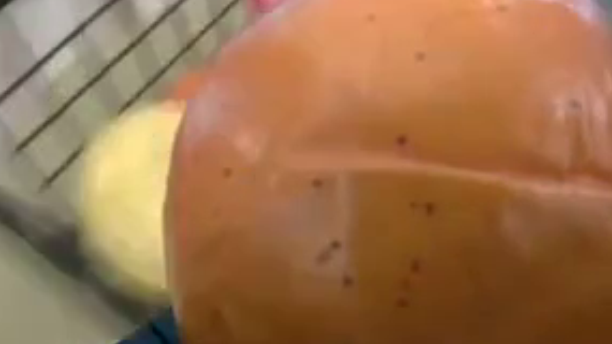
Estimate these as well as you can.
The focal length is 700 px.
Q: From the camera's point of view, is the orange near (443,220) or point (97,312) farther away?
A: point (97,312)
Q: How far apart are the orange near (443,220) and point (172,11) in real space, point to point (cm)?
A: 39.1 centimetres
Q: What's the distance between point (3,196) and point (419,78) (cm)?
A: 34.4 centimetres
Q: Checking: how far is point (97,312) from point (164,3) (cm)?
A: 19.3 centimetres
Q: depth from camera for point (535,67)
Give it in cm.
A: 6.2 centimetres
